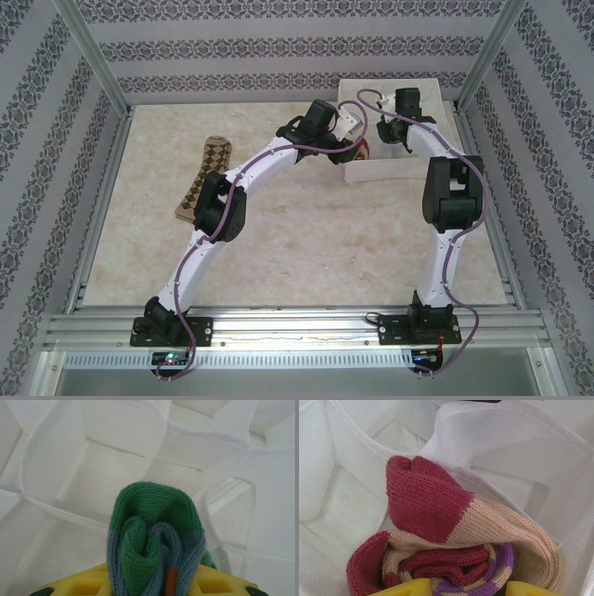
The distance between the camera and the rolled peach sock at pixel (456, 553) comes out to 10.4 cm.
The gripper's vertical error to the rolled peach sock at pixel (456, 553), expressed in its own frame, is 0.6 cm up.
